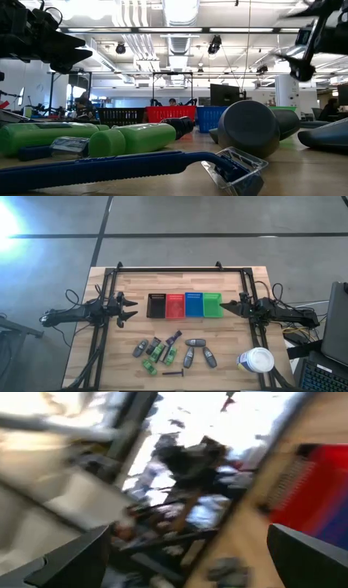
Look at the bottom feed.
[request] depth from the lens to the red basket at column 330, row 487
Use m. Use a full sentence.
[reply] Seen from the camera, the red basket at column 330, row 487 lies at a depth of 0.375 m.
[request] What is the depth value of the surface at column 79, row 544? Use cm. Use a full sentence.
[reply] The estimated depth of the surface at column 79, row 544 from the camera is 8.3 cm.
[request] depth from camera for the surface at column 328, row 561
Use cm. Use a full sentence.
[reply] In this image, the depth of the surface at column 328, row 561 is roughly 7.2 cm.
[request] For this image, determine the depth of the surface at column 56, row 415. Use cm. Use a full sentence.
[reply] The z-distance from the camera to the surface at column 56, row 415 is 322.9 cm.
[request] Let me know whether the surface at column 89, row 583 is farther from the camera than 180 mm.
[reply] no
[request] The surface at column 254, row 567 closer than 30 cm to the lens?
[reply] no
